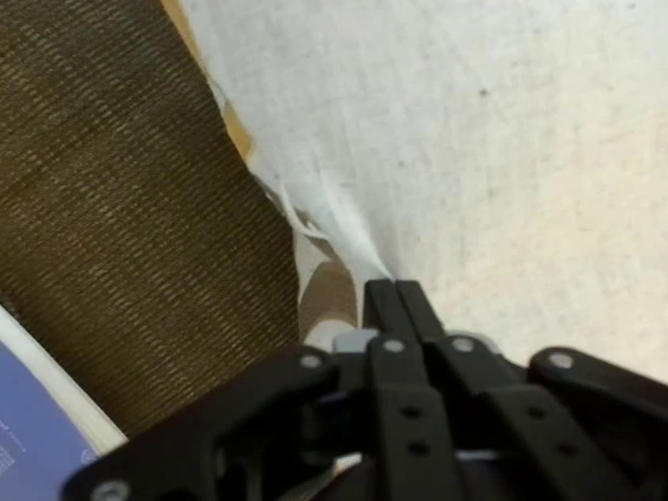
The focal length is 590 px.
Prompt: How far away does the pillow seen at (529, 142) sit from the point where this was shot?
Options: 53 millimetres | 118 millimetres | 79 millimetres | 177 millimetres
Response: 177 millimetres

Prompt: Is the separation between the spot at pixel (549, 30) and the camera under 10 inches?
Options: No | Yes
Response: Yes

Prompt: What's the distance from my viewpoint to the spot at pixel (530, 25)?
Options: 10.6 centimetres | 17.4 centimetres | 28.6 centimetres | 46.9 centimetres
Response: 17.4 centimetres

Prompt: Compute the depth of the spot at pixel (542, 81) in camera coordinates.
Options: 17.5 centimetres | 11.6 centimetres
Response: 17.5 centimetres

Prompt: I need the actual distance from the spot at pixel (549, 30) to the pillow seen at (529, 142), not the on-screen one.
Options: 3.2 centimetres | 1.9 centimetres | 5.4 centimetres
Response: 3.2 centimetres

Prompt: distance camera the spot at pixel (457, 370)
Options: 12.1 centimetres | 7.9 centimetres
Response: 12.1 centimetres

